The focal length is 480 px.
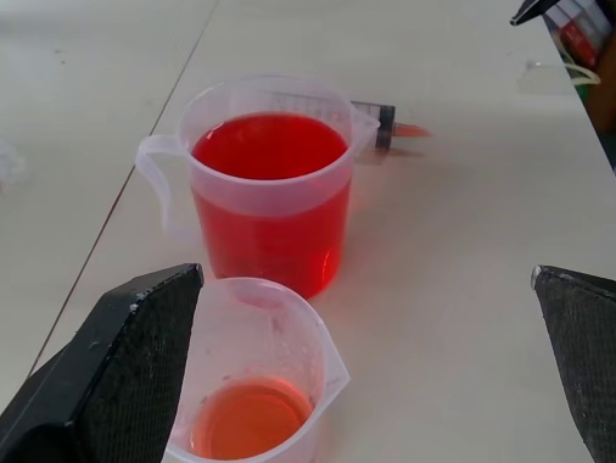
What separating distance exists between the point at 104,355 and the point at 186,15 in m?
0.550

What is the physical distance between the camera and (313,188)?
0.748ft

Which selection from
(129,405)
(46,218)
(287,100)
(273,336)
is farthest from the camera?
(46,218)

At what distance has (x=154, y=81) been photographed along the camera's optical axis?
448 mm

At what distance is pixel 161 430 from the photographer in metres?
0.076

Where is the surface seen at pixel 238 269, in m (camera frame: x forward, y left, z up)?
(0.266, 0.038, -0.021)

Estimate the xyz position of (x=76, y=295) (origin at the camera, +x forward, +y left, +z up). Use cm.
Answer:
(29.2, 14.0, -3.9)

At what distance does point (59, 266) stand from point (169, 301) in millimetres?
260

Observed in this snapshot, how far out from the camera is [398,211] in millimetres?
339

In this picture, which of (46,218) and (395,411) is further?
(46,218)

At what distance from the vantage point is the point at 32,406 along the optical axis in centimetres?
5.7

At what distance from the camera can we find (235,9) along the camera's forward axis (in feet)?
1.809

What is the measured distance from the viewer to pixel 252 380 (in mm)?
249

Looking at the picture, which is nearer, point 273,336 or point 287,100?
point 273,336

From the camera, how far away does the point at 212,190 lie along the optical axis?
0.230 m

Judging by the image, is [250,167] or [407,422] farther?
[250,167]

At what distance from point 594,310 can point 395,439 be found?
184 mm

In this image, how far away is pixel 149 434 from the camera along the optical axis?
72 millimetres

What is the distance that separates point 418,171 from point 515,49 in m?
0.249

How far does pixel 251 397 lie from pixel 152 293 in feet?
0.601

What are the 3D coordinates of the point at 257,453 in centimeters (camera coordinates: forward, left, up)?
(22.6, 2.4, -10.6)

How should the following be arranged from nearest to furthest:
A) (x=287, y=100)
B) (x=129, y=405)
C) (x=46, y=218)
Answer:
(x=129, y=405), (x=287, y=100), (x=46, y=218)

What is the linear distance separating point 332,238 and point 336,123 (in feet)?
0.210
